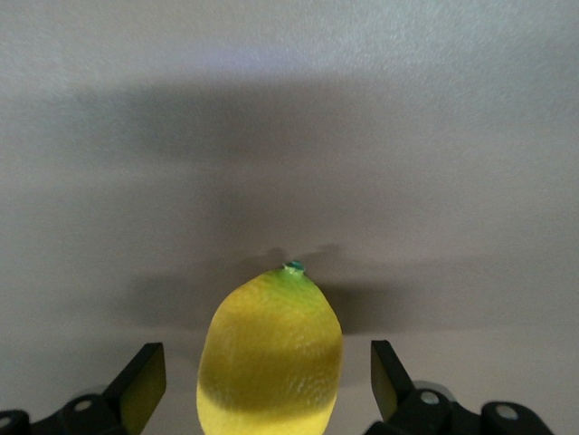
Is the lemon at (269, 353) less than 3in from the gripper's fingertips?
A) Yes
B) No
A
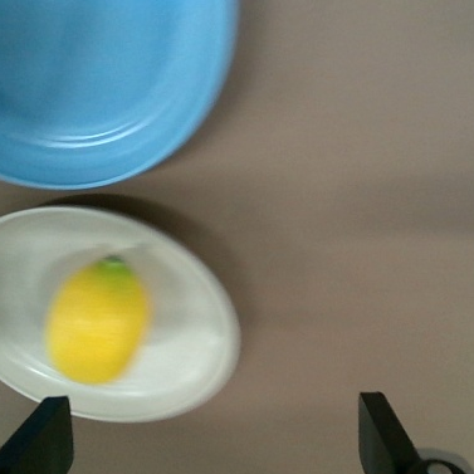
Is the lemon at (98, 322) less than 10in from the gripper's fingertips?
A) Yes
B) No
A
